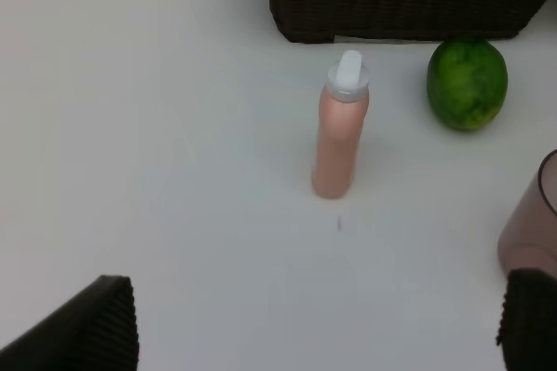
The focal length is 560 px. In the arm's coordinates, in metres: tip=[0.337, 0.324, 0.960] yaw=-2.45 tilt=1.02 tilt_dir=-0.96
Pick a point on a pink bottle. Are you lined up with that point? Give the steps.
Pink bottle: pixel (345, 95)
Going straight down, the gripper lands: below the image
Error right in the image ≈ 0.043 m
Error up in the image ≈ 0.184 m
Image right, in the arm's axes = (cos(yaw), sin(yaw)) = (cos(-2.45), sin(-2.45)) = (-0.770, -0.638)
Image up, in the arm's axes = (-sin(yaw), cos(yaw)) = (0.638, -0.770)
Move = error right × image right + error up × image up = 0.043 × (-0.770, -0.638) + 0.184 × (0.638, -0.770) = (0.084, -0.169) m
Goal = tip + move = (0.337, 0.324) + (0.084, -0.169) = (0.421, 0.155) m
Length of the move = √(0.084² + (-0.169)²) = 0.189 m
Lined up (within 0.02 m)? 0.189 ≥ 0.02, so no
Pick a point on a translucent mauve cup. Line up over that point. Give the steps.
Translucent mauve cup: pixel (550, 233)
Going straight down, the gripper lands: below the image
Error right in the image ≈ 0.162 m
Error up in the image ≈ 0.103 m
Image right, in the arm's axes = (cos(yaw), sin(yaw)) = (cos(-2.45), sin(-2.45)) = (-0.770, -0.638)
Image up, in the arm's axes = (-sin(yaw), cos(yaw)) = (0.638, -0.770)
Move = error right × image right + error up × image up = 0.162 × (-0.770, -0.638) + 0.103 × (0.638, -0.770) = (-0.059, -0.183) m
Goal = tip + move = (0.337, 0.324) + (-0.059, -0.183) = (0.278, 0.141) m
Length of the move = √((-0.059)² + (-0.183)²) = 0.192 m
Already lined up (within 0.02 m)? 0.192 ≥ 0.02, so no
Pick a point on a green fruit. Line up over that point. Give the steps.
Green fruit: pixel (467, 79)
Going straight down, the gripper lands: below the image
Error right in the image ≈ 0.152 m
Error up in the image ≈ 0.252 m
Image right, in the arm's axes = (cos(yaw), sin(yaw)) = (cos(-2.45), sin(-2.45)) = (-0.770, -0.638)
Image up, in the arm's axes = (-sin(yaw), cos(yaw)) = (0.638, -0.770)
Move = error right × image right + error up × image up = 0.152 × (-0.770, -0.638) + 0.252 × (0.638, -0.770) = (0.044, -0.291) m
Goal = tip + move = (0.337, 0.324) + (0.044, -0.291) = (0.381, 0.033) m
Length of the move = √(0.044² + (-0.291)²) = 0.294 m
Already lined up (within 0.02 m)? 0.294 ≥ 0.02, so no
